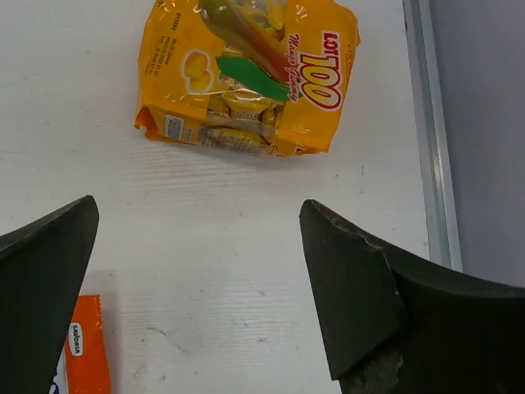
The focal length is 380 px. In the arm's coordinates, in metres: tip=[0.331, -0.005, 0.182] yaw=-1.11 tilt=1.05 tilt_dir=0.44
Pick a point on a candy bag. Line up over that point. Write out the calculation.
Candy bag: at (247, 55)
Where the gripper would land: (195, 219)
Offset right in the image ≈ 0.033 m
Offset up in the image ≈ 0.109 m
Image right, in the arm's axes = (cos(yaw), sin(yaw)) = (cos(-1.11), sin(-1.11)) = (0.445, -0.896)
Image up, in the arm's axes = (-sin(yaw), cos(yaw)) = (0.896, 0.445)
Move = offset right × image right + offset up × image up = 0.033 × (0.445, -0.896) + 0.109 × (0.896, 0.445) = (0.112, 0.019) m
Target = tip + move = (0.331, -0.005) + (0.112, 0.019) = (0.443, 0.014) m
Length of the move = √(0.112² + 0.019²) = 0.114 m
Lined up before the move (within 0.02 m)? 0.114 ≥ 0.02, so no
